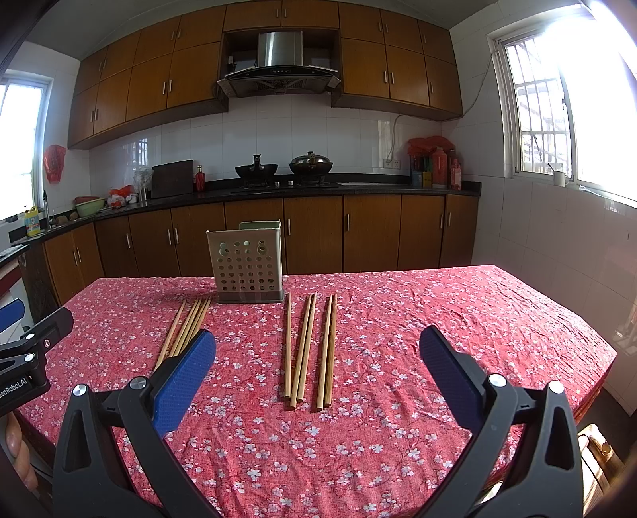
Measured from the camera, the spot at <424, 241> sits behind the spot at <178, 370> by 158.4 centimeters.
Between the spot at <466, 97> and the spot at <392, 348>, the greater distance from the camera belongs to the spot at <466, 97>.
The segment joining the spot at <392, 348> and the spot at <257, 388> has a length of 18.6 centimeters.
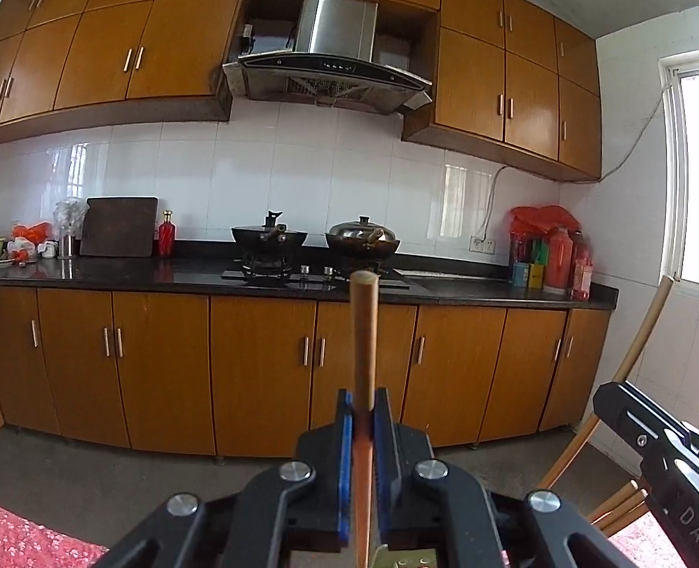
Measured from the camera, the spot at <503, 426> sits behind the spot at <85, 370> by 42.5 centimeters.
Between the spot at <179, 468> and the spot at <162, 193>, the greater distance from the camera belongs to the spot at <162, 193>.
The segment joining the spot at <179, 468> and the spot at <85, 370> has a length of 52.9 centimeters.
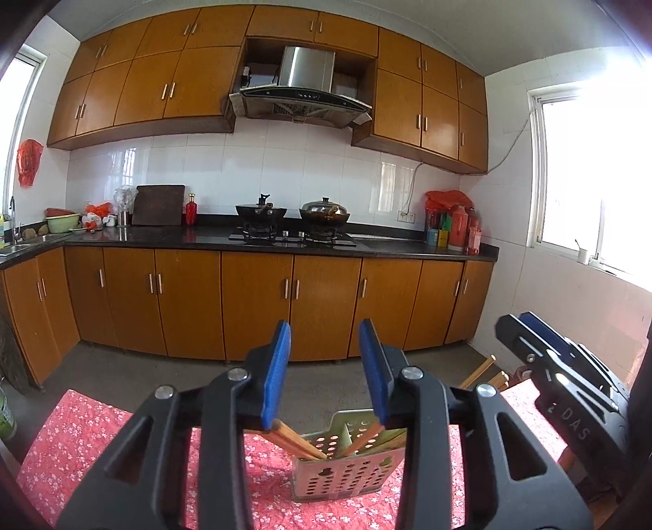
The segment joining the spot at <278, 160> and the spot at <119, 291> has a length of 133.1 centimeters.
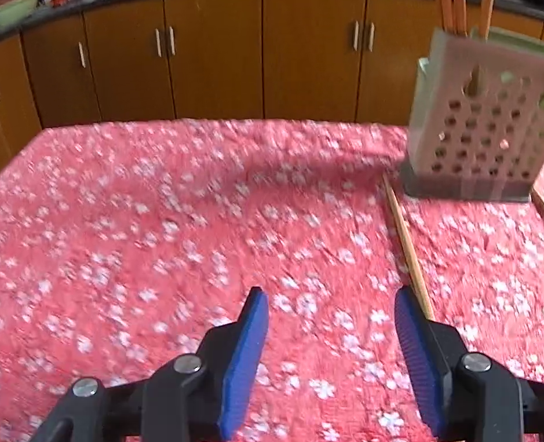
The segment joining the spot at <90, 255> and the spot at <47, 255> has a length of 4.2 centimeters.
